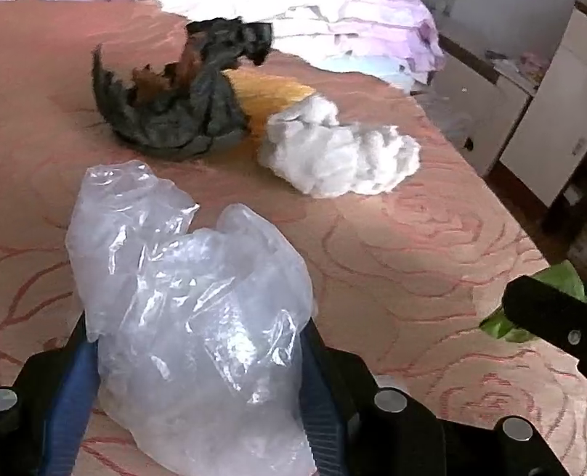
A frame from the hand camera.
Q: Check whether the distance from the camera to the spot at pixel (391, 36) is below 0.42 m. Yes or no?
A: No.
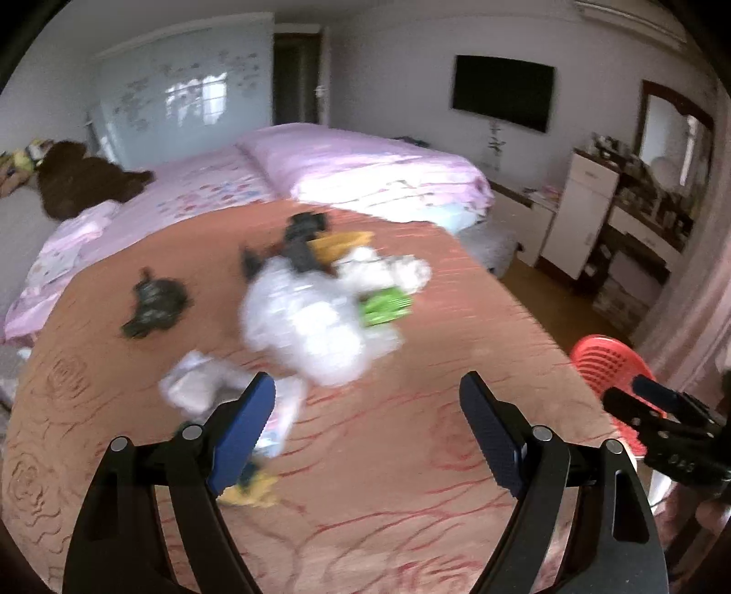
Q: Check whether the distance from the camera to the spot at pixel (429, 459) is below 0.28 m. Yes or no?
A: Yes.
